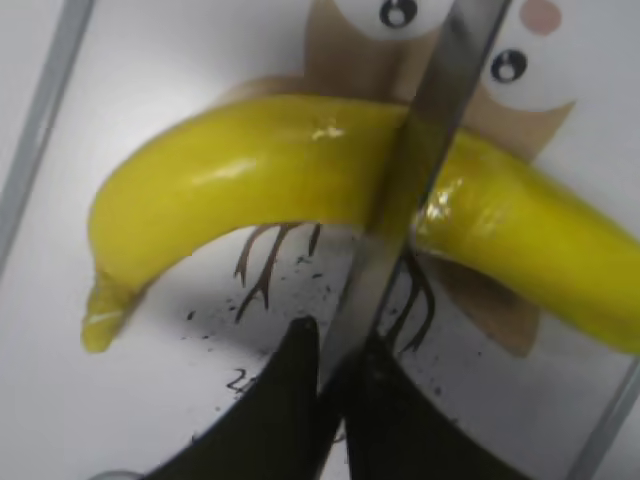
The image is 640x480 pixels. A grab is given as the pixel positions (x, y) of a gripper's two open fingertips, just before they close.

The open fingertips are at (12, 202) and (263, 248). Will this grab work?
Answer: No

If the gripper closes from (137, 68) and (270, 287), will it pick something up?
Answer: Yes

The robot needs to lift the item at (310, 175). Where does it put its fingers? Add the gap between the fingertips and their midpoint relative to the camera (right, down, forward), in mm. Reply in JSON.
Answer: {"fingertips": [[152, 99], [248, 261]], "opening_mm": 55, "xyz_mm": [-36, -13, 146]}

